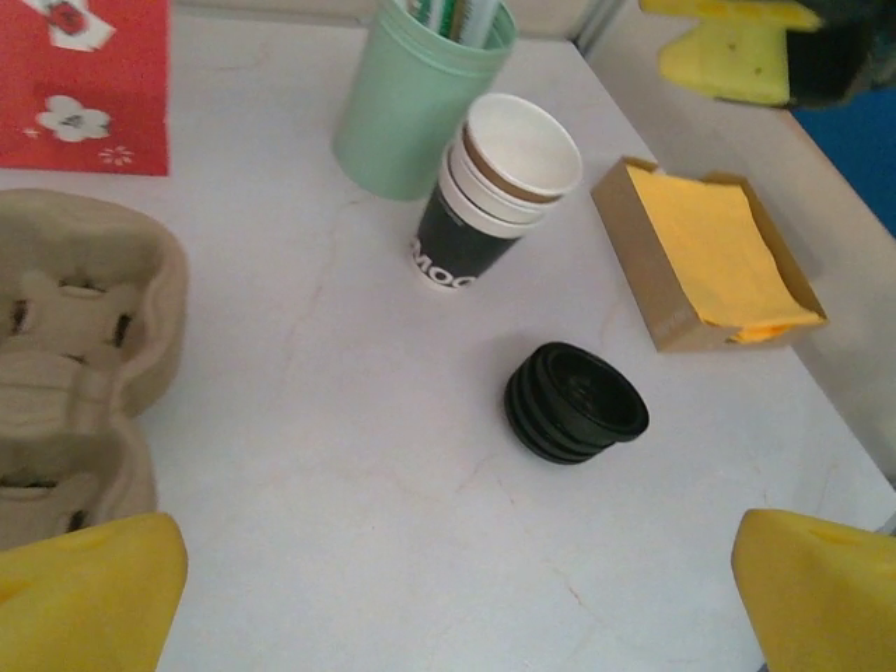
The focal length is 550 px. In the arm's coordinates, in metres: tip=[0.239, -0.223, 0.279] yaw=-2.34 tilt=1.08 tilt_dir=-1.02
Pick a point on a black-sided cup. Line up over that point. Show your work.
Black-sided cup: pixel (462, 251)
Where the gripper would land: (253, 642)
Error right in the picture ~ 0.096 m
Error up in the picture ~ 0.259 m
Picture right, in the arm's axes = (cos(yaw), sin(yaw)) = (cos(-2.34), sin(-2.34)) = (-0.696, -0.718)
Picture up, in the arm's axes = (-sin(yaw), cos(yaw)) = (0.718, -0.696)
Move = error right * picture right + error up * picture up = 0.096 * (-0.696, -0.718) + 0.259 * (0.718, -0.696) = (0.119, -0.249) m
Goal = tip + move = (0.239, -0.223) + (0.119, -0.249) = (0.358, -0.472) m
Length of the move = sqrt(0.119**2 + (-0.249)**2) = 0.276 m
Already lined up (within 0.02 m)? 0.276 >= 0.02, so no
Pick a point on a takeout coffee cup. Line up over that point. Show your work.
Takeout coffee cup: pixel (521, 153)
Where the gripper would land: (253, 642)
Error right in the picture ~ 0.103 m
Error up in the picture ~ 0.283 m
Picture right, in the arm's axes = (cos(yaw), sin(yaw)) = (cos(-2.34), sin(-2.34)) = (-0.696, -0.718)
Picture up, in the arm's axes = (-sin(yaw), cos(yaw)) = (0.718, -0.696)
Move = error right * picture right + error up * picture up = 0.103 * (-0.696, -0.718) + 0.283 * (0.718, -0.696) = (0.132, -0.271) m
Goal = tip + move = (0.239, -0.223) + (0.132, -0.271) = (0.371, -0.494) m
Length of the move = sqrt(0.132**2 + (-0.271)**2) = 0.301 m
Already lined up (within 0.02 m)? 0.301 >= 0.02, so no
